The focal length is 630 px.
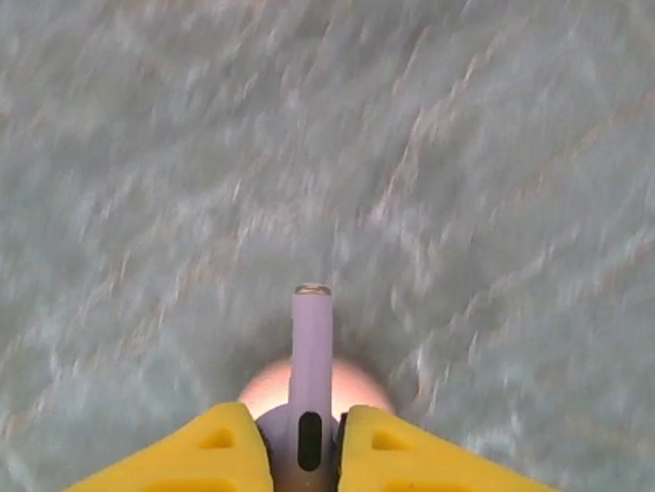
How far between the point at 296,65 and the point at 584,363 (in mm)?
118

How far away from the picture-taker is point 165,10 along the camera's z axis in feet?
0.61

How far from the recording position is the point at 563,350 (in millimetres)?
183

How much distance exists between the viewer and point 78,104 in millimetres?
192

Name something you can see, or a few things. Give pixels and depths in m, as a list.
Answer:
- round pink case (364, 387): 0.177 m

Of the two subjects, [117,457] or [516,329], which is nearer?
[516,329]

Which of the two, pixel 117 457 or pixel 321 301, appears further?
pixel 117 457

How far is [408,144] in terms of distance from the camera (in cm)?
18.1

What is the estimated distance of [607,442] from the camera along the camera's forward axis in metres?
0.18

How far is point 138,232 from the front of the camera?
0.19 meters

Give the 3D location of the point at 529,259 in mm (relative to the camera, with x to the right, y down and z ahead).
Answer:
(57, 4, 181)

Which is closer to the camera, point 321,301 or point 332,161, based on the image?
point 321,301

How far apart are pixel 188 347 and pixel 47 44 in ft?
0.34

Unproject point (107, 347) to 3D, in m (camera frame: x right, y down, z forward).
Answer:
(-0.070, 0.032, 0.200)

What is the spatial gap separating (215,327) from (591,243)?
0.367 ft

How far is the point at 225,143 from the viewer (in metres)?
0.19

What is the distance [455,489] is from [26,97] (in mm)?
180

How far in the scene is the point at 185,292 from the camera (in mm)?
195
